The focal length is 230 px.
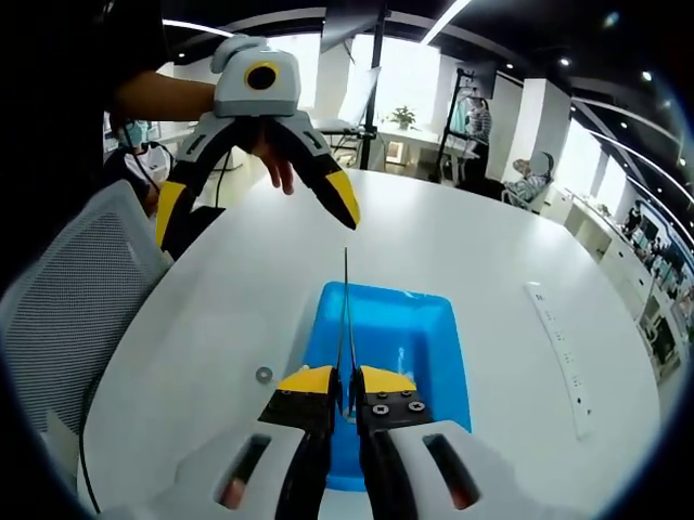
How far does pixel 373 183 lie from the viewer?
581 millimetres

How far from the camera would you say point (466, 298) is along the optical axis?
28.2 cm

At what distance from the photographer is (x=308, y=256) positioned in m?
0.317

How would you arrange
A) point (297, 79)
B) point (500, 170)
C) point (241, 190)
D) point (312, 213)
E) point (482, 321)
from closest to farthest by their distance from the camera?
point (297, 79) < point (482, 321) < point (312, 213) < point (241, 190) < point (500, 170)

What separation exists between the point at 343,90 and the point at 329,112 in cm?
47.2

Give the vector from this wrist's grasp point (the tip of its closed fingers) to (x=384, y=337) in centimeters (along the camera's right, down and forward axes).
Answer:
(3.3, 1.3, 9.9)

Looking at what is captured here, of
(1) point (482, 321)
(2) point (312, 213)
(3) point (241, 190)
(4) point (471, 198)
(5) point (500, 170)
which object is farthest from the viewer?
(5) point (500, 170)

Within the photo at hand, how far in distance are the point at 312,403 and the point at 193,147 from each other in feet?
0.622

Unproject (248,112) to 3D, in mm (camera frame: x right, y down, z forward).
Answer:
(-86, -132, 152)

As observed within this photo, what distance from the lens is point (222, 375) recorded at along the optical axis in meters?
0.170

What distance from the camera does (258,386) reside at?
17.0cm

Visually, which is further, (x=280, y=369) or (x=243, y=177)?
(x=243, y=177)

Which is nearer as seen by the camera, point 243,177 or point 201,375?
point 201,375

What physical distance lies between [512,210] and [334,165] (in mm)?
722

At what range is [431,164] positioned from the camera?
2.451m

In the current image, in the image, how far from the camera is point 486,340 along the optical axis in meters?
0.229

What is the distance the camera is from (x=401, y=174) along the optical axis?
285.8 centimetres

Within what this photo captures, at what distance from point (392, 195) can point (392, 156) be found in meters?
3.284

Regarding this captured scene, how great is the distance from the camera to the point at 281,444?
47 mm

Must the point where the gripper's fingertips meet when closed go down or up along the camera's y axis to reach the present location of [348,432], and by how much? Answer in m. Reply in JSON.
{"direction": "down", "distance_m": 0.072}

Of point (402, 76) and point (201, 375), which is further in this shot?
point (402, 76)

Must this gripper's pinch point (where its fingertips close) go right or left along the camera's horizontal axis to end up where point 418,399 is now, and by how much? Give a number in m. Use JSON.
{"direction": "right", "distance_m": 0.023}

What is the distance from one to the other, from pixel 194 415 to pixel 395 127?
3.138 metres

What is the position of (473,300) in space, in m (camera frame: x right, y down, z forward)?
(0.172, 0.049, 0.280)

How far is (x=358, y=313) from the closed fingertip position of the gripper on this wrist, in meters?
0.097

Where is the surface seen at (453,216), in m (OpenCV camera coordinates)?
(0.245, -0.113, 0.485)

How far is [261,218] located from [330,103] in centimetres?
387.4
